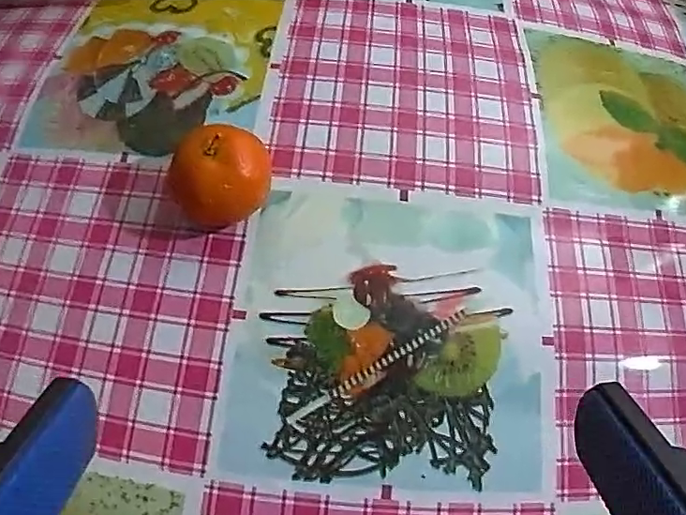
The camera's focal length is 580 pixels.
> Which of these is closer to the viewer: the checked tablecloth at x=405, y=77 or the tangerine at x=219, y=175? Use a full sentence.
Looking at the checked tablecloth at x=405, y=77 and the tangerine at x=219, y=175, the camera sits closer to the tangerine.
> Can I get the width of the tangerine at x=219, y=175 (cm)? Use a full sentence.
The width across the tangerine at x=219, y=175 works out to 3.9 cm.
